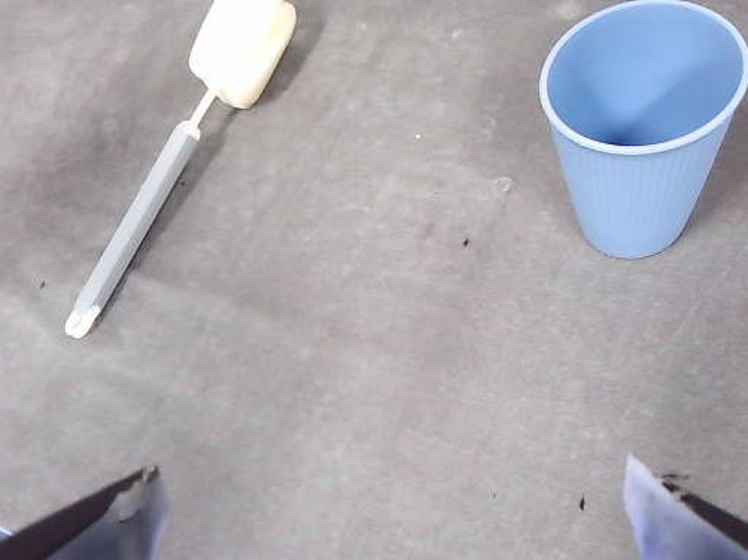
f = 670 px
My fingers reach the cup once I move 12.0 cm right, 7.6 cm up and 24.4 cm forward.
